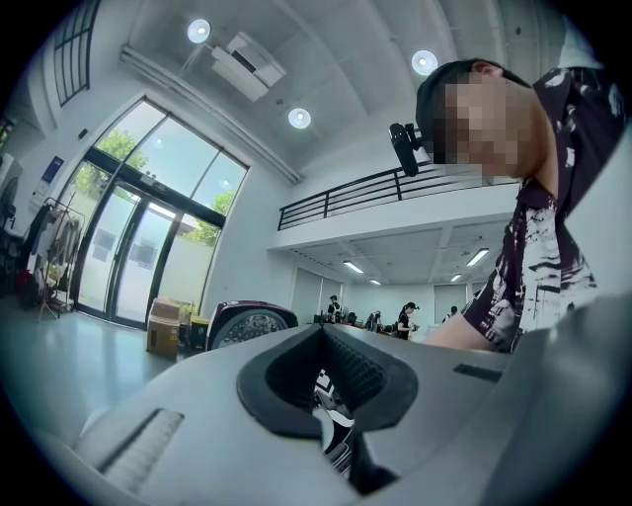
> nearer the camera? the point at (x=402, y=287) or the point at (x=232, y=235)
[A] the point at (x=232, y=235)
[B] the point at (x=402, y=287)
[A] the point at (x=232, y=235)
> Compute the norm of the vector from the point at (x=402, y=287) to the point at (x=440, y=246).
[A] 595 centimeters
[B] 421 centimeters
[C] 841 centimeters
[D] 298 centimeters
[B] 421 centimeters
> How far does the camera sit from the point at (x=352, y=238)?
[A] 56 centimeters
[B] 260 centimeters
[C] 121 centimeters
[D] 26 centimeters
[B] 260 centimeters
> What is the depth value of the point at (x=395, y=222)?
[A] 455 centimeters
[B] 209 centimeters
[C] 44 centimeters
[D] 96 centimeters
[B] 209 centimeters
